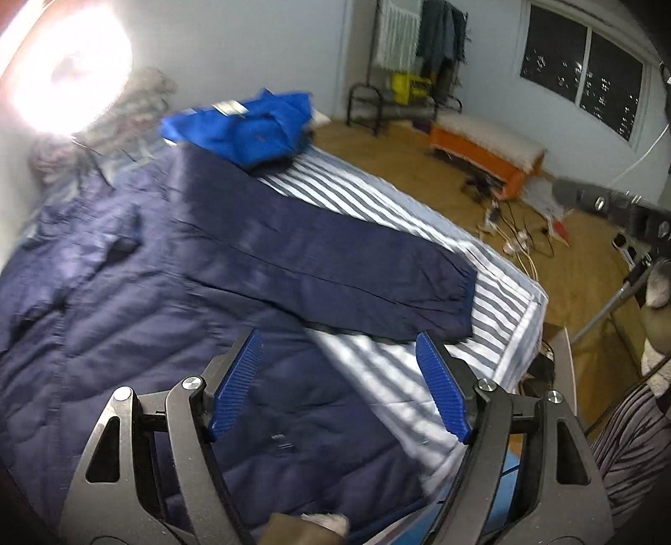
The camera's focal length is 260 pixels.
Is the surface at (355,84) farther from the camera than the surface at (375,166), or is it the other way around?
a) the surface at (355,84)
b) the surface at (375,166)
a

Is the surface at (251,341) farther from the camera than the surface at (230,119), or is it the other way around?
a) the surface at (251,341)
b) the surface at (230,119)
b

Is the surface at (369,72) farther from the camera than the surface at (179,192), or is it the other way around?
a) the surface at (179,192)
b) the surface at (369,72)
b

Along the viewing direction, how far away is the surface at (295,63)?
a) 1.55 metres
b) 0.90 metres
a

